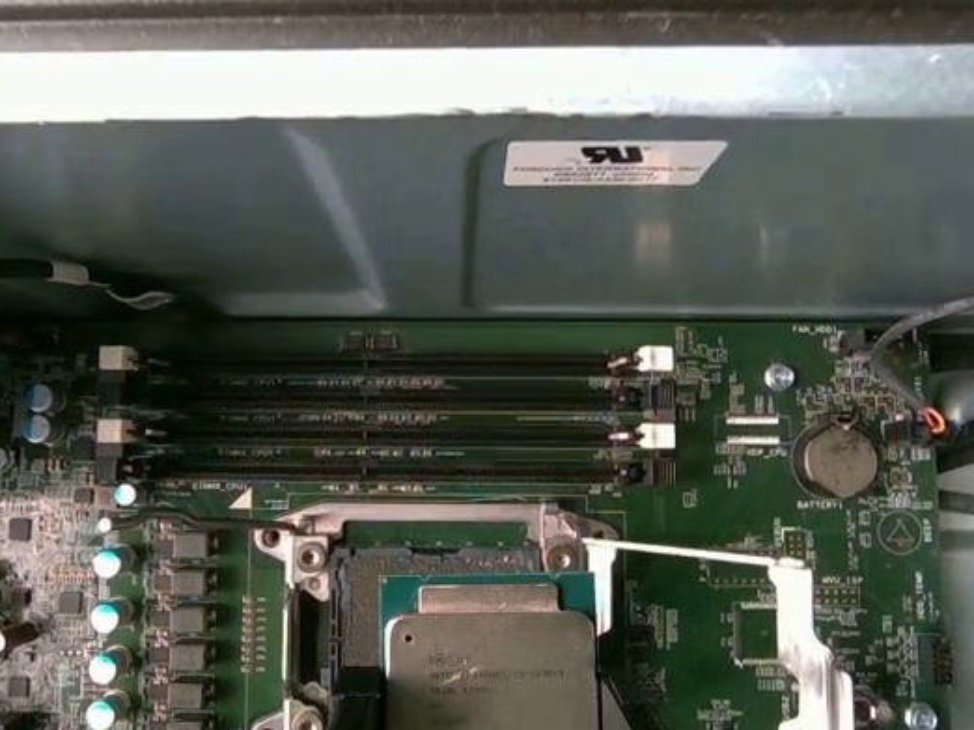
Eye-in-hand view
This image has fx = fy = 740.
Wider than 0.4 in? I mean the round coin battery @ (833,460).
Yes.

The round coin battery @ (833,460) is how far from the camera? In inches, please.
8.0 in.

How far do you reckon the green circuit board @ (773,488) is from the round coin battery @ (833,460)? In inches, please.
0.7 in.

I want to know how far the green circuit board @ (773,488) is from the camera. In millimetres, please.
209 mm.

